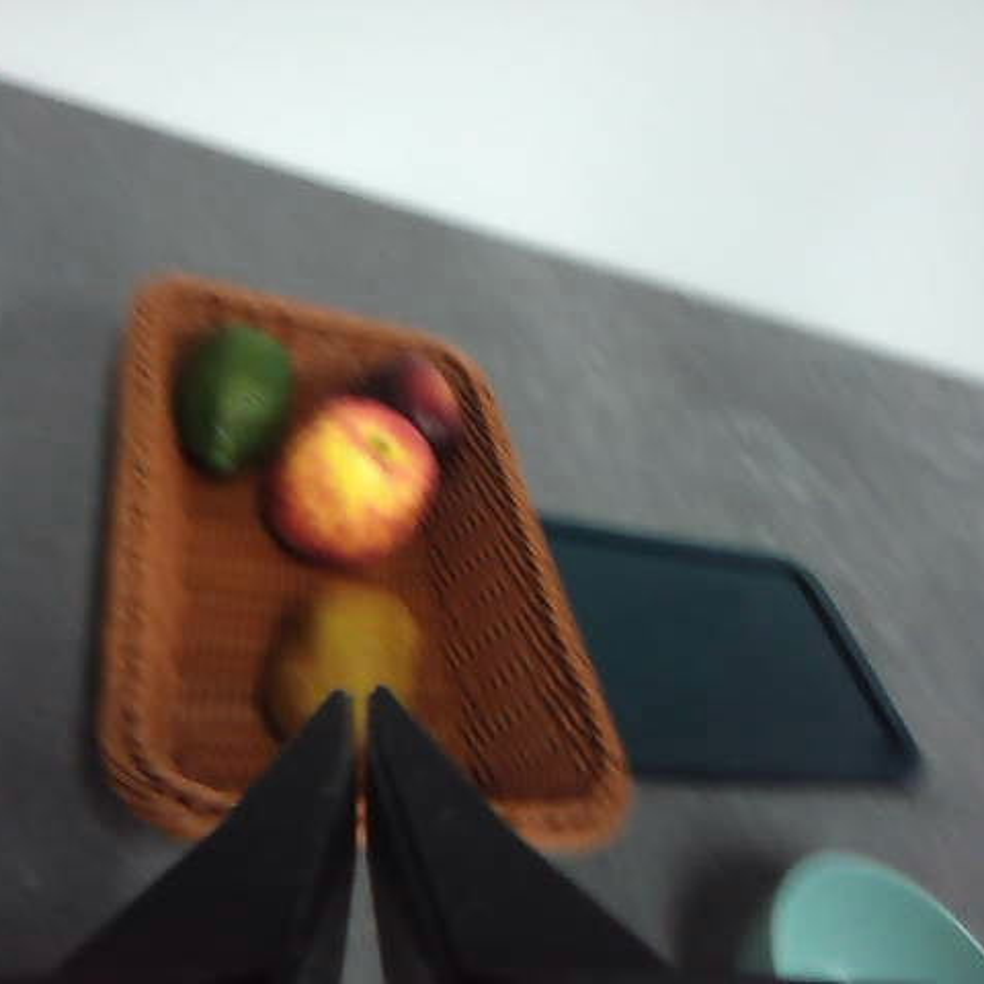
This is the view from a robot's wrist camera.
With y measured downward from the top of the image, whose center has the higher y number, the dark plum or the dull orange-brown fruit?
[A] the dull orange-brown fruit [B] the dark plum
[A] the dull orange-brown fruit
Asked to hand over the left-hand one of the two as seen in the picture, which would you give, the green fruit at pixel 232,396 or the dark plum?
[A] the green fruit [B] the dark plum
[A] the green fruit
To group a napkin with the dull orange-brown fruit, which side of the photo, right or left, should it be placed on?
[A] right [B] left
[B] left
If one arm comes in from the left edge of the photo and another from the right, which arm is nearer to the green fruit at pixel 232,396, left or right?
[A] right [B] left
[B] left
